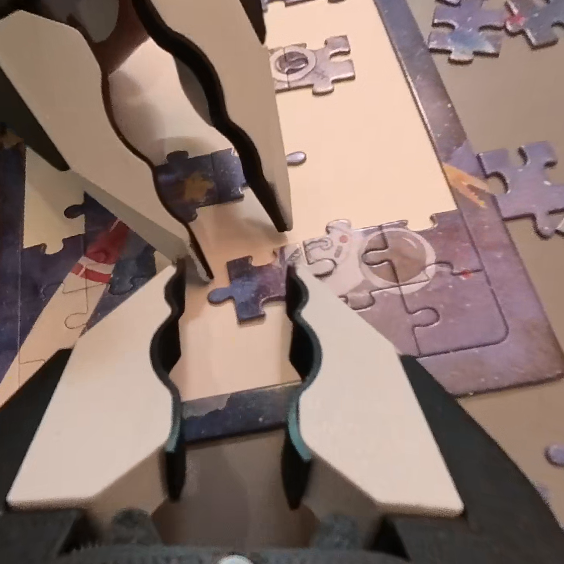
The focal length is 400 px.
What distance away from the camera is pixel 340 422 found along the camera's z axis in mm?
76

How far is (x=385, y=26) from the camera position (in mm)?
213

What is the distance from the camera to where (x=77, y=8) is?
0.439ft

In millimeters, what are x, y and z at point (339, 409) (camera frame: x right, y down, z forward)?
(10, 25, 79)

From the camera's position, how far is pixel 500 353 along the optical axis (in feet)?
0.498

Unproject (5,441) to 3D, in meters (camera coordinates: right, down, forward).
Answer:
(-0.049, 0.028, 0.065)

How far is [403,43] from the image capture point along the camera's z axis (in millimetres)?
207

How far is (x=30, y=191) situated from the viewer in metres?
0.189

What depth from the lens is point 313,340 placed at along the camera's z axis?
99 mm

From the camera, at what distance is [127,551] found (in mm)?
49

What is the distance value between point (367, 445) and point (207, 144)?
161 millimetres

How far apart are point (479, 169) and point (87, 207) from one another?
0.172 m

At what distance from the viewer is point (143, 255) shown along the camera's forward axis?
17.2 centimetres

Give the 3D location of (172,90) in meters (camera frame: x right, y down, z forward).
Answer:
(-0.057, -0.097, 0.207)
